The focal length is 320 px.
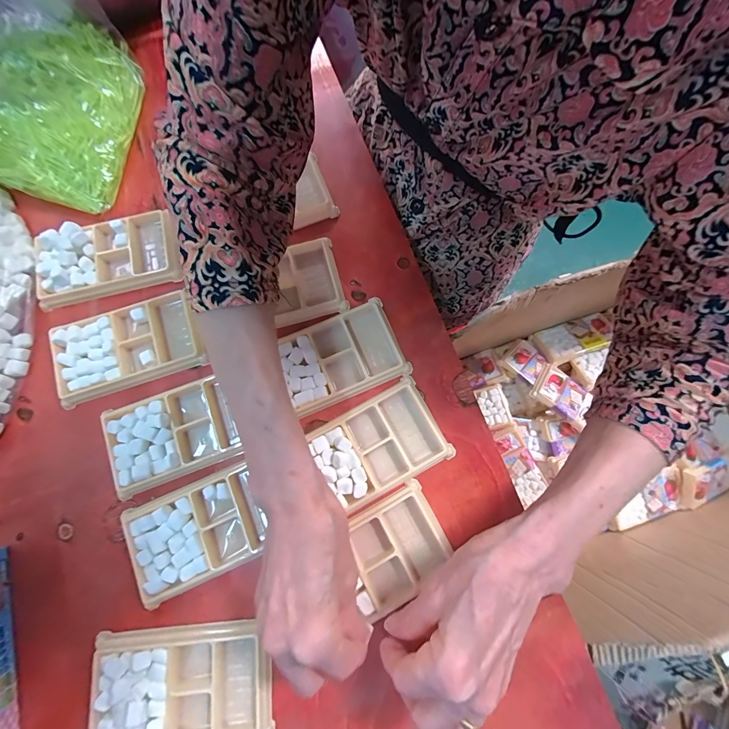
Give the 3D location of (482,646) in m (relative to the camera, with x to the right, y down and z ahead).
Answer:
(0.065, 0.156, 0.178)

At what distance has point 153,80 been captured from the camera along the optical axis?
38.2cm

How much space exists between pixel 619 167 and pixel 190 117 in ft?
0.89

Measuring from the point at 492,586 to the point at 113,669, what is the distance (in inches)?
11.42

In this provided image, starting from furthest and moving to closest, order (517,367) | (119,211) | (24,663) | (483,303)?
(517,367) > (483,303) > (119,211) > (24,663)

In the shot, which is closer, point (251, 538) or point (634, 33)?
point (634, 33)

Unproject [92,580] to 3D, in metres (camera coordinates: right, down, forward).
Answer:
(-0.231, 0.184, 0.274)

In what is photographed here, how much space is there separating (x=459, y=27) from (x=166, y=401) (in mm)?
346

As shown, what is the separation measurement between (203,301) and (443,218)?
10.72 inches

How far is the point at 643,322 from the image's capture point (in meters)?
0.25

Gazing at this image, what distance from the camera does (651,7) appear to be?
134 mm

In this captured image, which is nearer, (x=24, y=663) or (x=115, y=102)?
(x=24, y=663)

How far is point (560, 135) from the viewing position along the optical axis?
0.22 metres

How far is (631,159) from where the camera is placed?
8.25 inches

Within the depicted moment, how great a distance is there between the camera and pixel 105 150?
12.82 inches

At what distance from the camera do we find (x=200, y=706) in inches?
9.73

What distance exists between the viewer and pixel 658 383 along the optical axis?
230 millimetres

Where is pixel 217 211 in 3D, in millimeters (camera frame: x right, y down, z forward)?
(-88, -91, 193)

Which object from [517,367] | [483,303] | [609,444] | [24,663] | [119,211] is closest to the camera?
[609,444]

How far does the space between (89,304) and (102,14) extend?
0.977 feet

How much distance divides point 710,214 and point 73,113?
0.54 m

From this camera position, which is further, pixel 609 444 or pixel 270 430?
pixel 609 444

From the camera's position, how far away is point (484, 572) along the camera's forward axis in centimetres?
19.3
